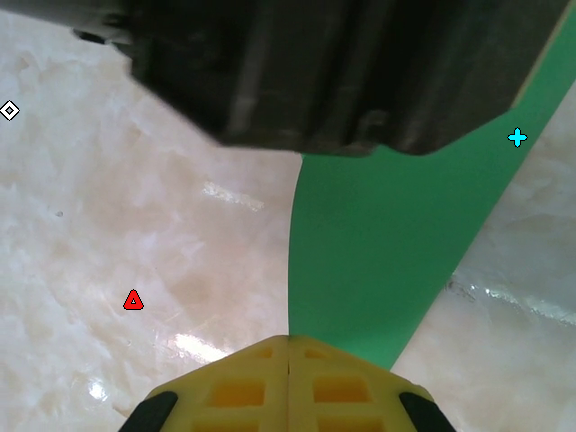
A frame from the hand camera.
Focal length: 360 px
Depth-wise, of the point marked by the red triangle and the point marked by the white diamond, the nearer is the point marked by the red triangle.
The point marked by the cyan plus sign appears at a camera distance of 153 mm.
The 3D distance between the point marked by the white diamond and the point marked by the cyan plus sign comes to 303 mm.
